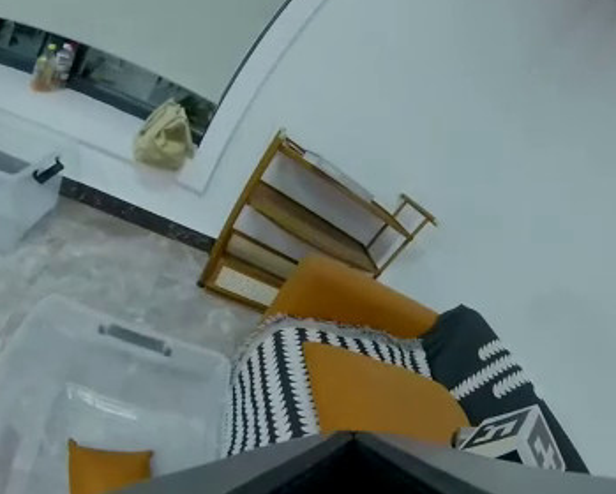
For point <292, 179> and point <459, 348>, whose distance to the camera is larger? point <292, 179>
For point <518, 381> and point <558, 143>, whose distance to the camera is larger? point <558, 143>
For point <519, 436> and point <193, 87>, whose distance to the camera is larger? point <193, 87>
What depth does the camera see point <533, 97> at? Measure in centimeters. 101.3
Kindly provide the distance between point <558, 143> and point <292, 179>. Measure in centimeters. 118.4
